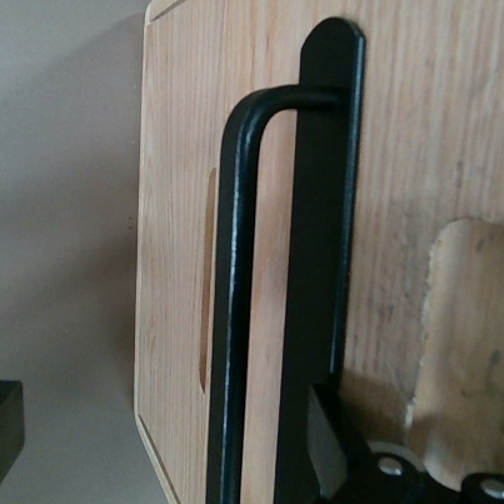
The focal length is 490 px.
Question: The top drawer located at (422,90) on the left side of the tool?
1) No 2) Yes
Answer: 1

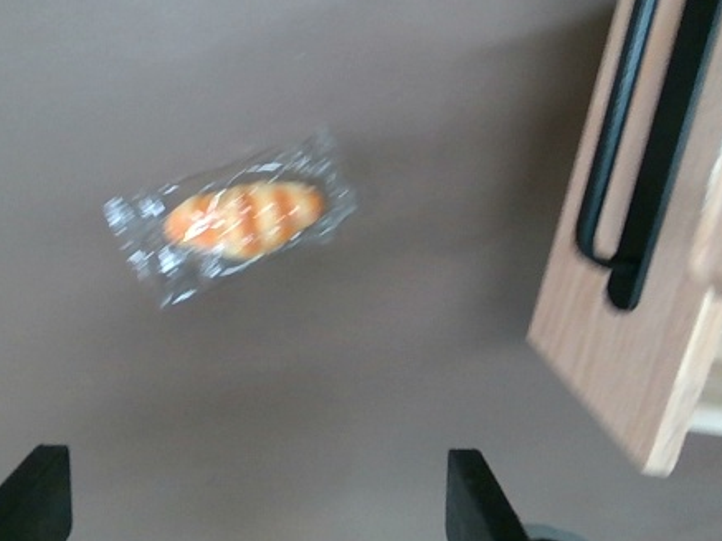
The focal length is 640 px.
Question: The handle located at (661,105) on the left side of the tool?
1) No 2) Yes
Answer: 1

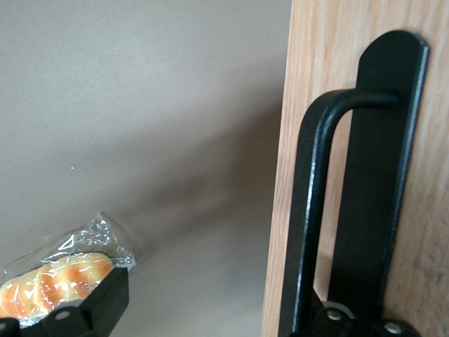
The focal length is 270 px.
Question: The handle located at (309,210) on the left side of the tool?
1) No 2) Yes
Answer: 1

